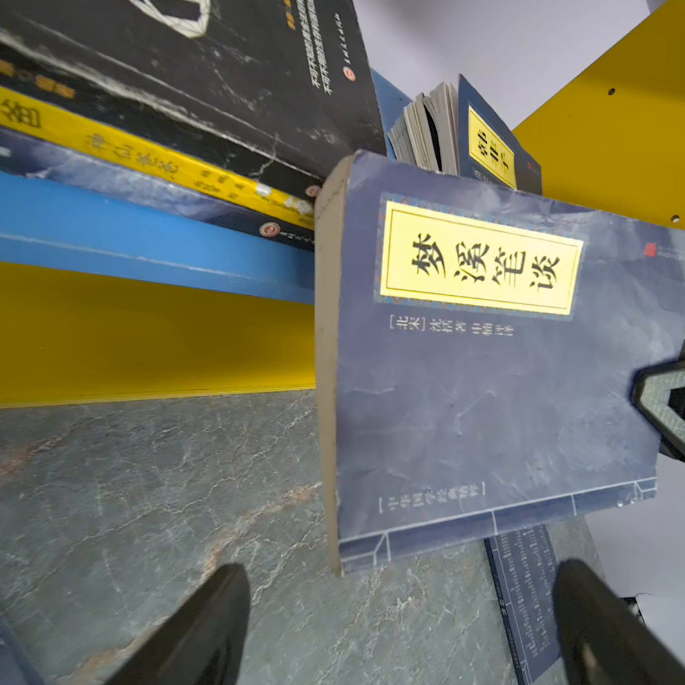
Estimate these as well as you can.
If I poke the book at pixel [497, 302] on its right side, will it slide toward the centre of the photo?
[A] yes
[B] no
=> A
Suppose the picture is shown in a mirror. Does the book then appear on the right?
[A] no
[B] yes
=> A
